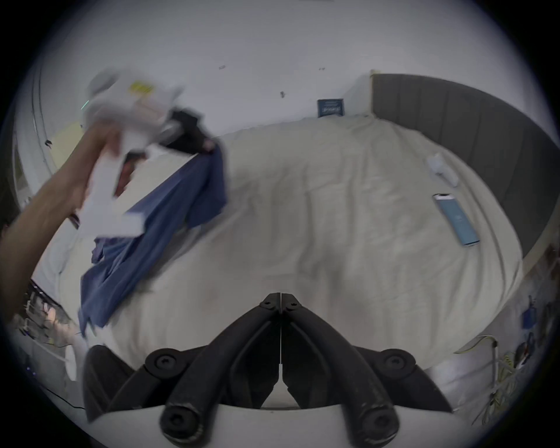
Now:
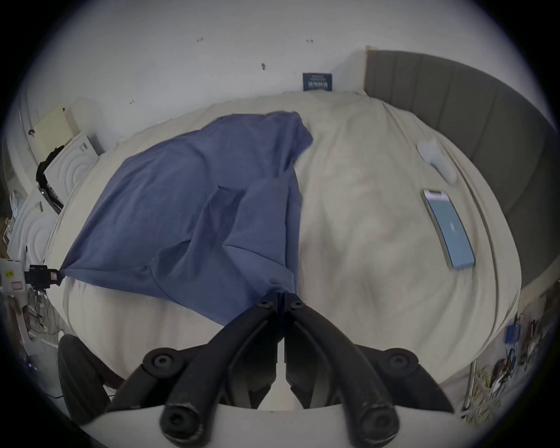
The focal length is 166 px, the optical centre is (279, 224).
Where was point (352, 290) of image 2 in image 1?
[405, 257]
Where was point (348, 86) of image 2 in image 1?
[357, 109]
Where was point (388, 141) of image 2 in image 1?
[403, 159]
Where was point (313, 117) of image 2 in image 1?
[341, 142]
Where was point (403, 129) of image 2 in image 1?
[412, 146]
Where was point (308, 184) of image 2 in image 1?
[358, 194]
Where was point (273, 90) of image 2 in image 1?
[291, 116]
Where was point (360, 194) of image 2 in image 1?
[393, 199]
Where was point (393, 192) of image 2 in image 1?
[414, 196]
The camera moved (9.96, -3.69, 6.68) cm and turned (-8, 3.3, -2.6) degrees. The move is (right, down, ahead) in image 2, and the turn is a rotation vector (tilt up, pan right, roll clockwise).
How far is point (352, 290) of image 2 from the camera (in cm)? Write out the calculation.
Match in image 1: (405, 257)
Lens distortion: too large to triangulate
Depth by eye ~ 14.4 cm
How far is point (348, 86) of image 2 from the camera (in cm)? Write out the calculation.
Match in image 1: (357, 109)
Lens distortion: too large to triangulate
Depth by eye ~ 72.1 cm
